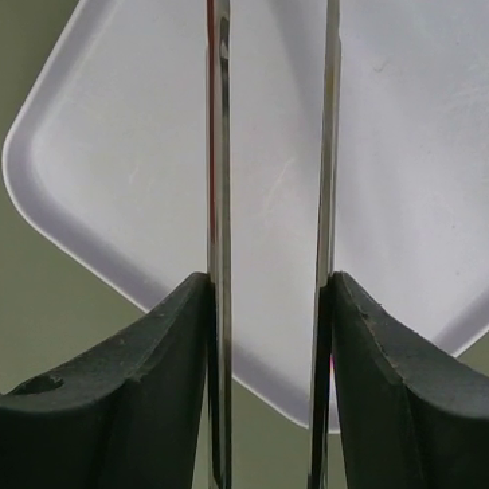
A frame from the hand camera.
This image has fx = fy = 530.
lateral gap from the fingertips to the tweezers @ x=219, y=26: left by 2.2 centimeters
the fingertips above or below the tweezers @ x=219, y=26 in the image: below
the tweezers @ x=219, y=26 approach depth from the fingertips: 11.5 centimeters
